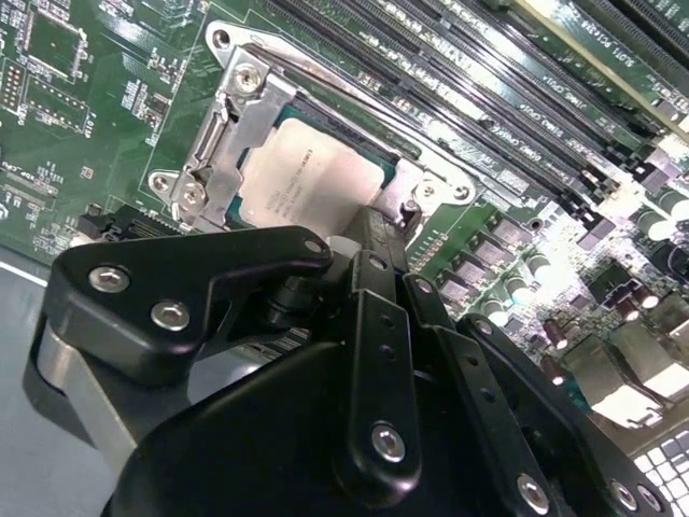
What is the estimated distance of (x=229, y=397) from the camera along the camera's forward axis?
0.068 m

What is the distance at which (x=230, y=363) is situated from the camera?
20.2cm

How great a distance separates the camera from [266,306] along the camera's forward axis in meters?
0.109

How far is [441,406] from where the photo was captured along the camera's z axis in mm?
88

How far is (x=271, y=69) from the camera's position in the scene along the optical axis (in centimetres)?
13.2

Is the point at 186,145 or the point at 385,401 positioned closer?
the point at 385,401

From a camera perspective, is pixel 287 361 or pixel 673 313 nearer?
pixel 287 361

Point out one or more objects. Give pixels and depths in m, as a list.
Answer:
- cpu [311,177]: 0.147 m
- green motherboard [66,130]: 0.150 m
- metal-framed socket [231,119]: 0.140 m

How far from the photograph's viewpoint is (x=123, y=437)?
2.48 inches

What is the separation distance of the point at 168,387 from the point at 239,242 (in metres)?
0.038

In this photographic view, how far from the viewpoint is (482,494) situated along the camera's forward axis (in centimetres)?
6.8

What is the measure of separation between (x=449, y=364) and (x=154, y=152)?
12.5 centimetres

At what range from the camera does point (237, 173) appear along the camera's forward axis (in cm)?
14.8

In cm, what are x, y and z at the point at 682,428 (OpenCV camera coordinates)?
(13.1, 6.7, 16.3)

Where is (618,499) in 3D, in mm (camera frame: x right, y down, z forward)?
(51, 45, 78)

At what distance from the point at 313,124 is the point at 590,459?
116 mm

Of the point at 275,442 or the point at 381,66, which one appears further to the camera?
the point at 381,66
